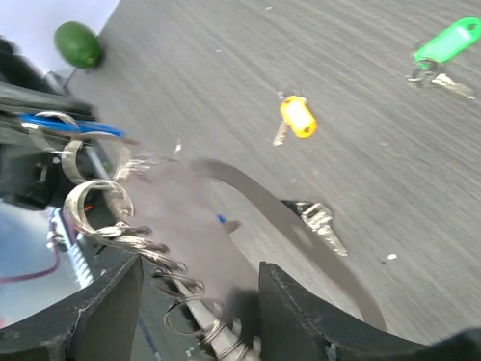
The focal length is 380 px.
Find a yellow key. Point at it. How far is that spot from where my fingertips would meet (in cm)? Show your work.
Where the fingertips would meet: pixel (198, 269), depth ~ 14.9 cm
Yellow key: pixel (295, 112), depth ~ 37.0 cm
Ahead = object depth - fingertip depth = 37.0 - 14.9 = 22.1 cm
Right of the fingertips ~ 9.1 cm
Down from the fingertips ~ -12.7 cm
Straight-line distance = sqrt(ahead**2 + right**2 + down**2) = sqrt(22.1**2 + 9.1**2 + (-12.7)**2) = 27.1 cm
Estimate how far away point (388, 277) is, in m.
0.30
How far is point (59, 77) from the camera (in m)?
0.71
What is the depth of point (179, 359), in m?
0.41
